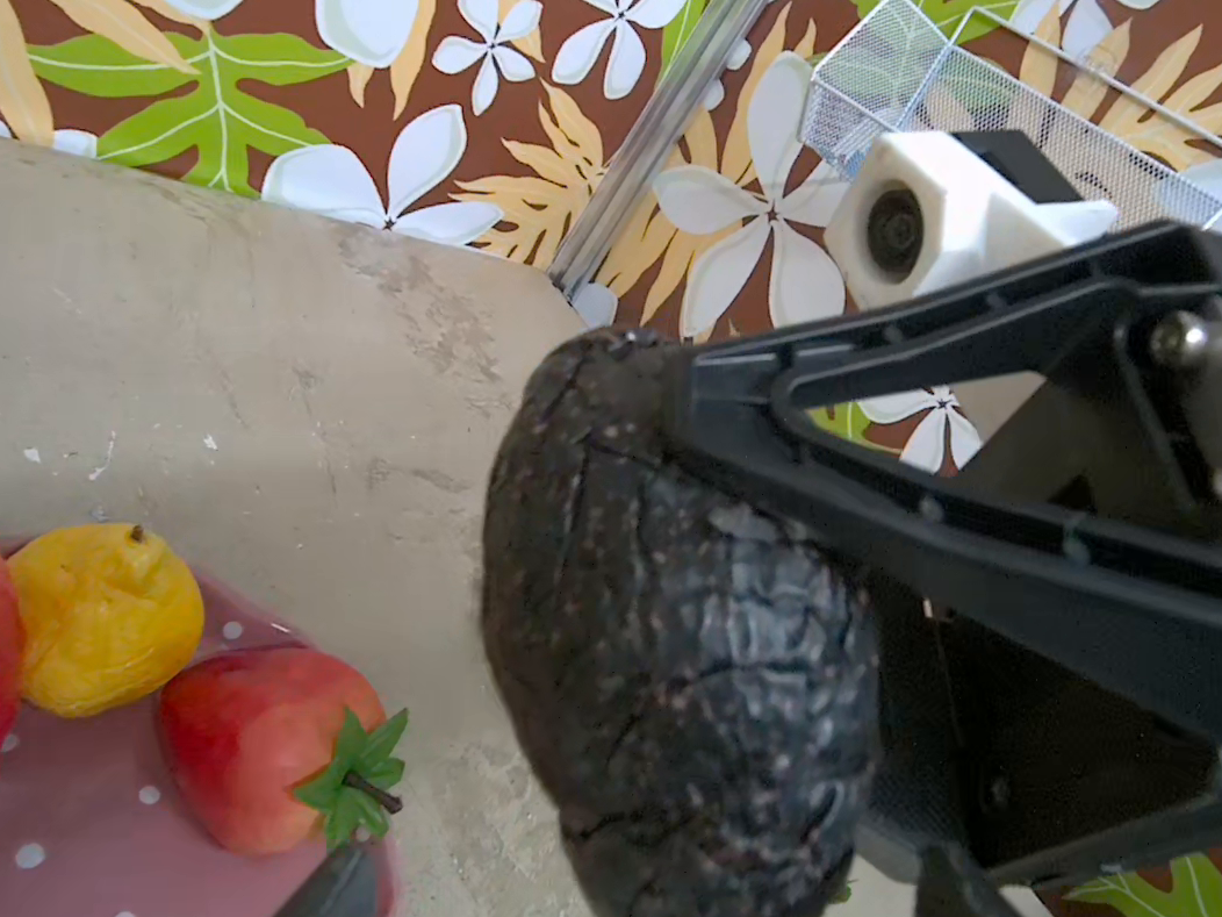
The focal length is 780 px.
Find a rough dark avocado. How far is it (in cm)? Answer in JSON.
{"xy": [673, 654], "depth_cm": 8.6}
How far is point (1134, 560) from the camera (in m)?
0.086
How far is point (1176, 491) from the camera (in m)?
0.099
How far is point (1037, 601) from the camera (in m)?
0.087
